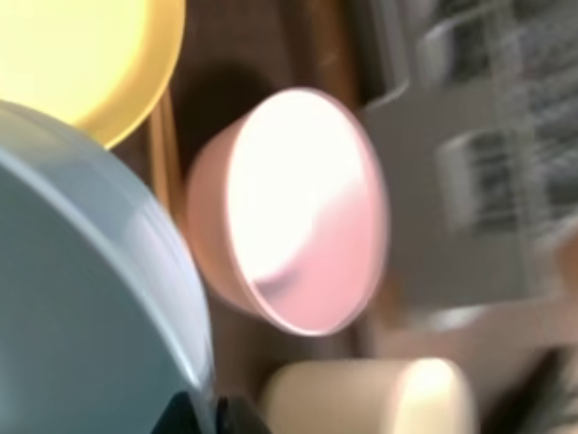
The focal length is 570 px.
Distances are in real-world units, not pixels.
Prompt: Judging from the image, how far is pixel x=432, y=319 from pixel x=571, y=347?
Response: 0.372 m

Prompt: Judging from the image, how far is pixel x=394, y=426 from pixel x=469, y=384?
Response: 0.267 m

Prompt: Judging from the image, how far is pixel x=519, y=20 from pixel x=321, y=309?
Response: 0.444 m

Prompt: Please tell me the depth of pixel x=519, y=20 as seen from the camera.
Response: 0.605 m

